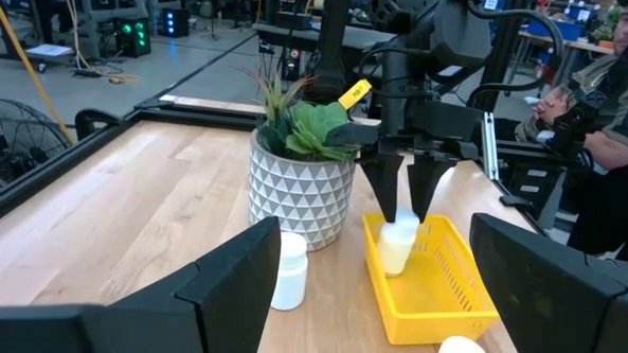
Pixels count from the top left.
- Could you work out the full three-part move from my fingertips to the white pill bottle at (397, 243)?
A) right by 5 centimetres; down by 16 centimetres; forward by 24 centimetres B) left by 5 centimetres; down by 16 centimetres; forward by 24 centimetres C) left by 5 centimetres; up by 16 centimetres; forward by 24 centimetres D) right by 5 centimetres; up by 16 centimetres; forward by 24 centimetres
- A)
